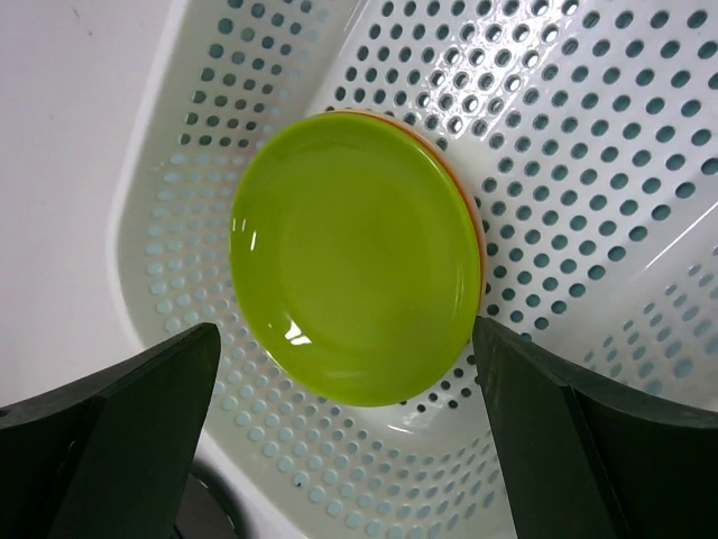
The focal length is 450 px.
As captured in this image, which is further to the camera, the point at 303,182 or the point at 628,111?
the point at 303,182

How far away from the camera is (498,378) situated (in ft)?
0.40

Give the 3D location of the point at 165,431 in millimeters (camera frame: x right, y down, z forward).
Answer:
(-48, 39, 108)

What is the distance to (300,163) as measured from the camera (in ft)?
0.74

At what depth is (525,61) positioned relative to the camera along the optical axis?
197 mm

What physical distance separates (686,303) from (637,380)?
0.04m

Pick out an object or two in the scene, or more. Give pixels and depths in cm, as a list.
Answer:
- plastic bin [583, 124]: 19.2 cm
- lime green plate [353, 253]: 22.9 cm

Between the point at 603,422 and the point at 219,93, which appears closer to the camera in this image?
the point at 603,422

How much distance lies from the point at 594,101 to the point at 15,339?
2.055ft

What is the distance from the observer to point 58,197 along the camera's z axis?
0.41 m

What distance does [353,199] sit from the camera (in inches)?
8.68

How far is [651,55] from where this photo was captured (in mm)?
175

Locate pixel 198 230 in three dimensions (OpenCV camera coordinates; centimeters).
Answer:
(-9.9, -2.5, 26.8)

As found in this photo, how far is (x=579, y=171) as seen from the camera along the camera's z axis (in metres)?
0.20

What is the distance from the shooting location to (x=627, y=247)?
19.5 cm

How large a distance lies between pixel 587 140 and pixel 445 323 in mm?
103

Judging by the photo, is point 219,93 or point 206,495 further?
point 206,495

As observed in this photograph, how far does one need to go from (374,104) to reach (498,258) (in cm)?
10.4
